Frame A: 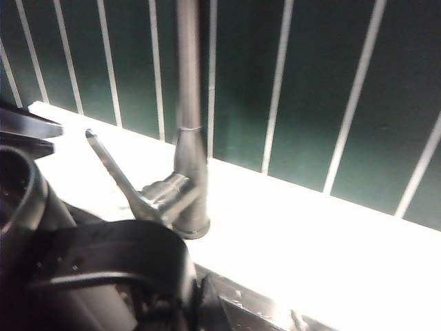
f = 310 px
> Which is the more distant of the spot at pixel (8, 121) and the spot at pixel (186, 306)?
The spot at pixel (8, 121)
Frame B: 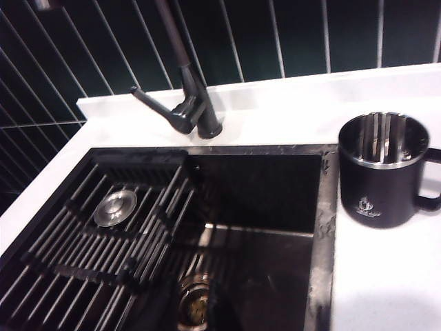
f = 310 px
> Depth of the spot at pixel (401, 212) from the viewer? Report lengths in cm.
34.3 cm
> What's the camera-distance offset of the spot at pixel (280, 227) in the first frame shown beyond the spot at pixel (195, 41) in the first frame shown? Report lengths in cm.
14.1 cm
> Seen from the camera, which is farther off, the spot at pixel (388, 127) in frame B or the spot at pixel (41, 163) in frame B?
The spot at pixel (41, 163) in frame B
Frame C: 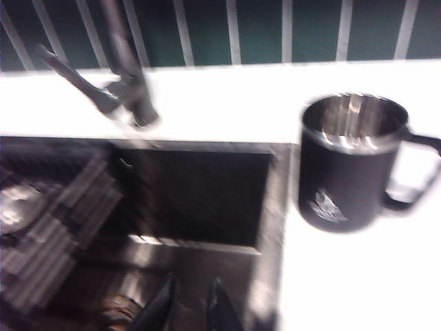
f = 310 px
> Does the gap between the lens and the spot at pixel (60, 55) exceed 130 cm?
No
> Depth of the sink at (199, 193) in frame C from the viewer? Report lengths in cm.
46.8 cm
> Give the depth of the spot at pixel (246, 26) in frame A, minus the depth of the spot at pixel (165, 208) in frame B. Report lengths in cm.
-22.2 cm
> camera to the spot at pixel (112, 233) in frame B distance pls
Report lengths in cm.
56.6 cm
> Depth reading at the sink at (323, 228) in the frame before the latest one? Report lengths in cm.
38.4 cm
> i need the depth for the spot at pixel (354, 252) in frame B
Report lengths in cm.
35.7 cm
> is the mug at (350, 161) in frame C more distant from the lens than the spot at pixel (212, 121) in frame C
No
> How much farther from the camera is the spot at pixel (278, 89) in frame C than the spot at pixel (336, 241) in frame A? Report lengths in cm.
11.2 cm
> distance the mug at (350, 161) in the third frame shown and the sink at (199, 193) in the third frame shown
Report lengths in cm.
27.3 cm
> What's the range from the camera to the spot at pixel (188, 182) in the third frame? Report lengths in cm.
46.0 cm
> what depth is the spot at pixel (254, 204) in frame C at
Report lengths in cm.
45.3 cm
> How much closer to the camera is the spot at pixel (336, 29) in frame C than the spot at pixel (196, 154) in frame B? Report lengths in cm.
12.4 cm
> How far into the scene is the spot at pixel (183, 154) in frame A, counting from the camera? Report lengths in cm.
31.6 cm
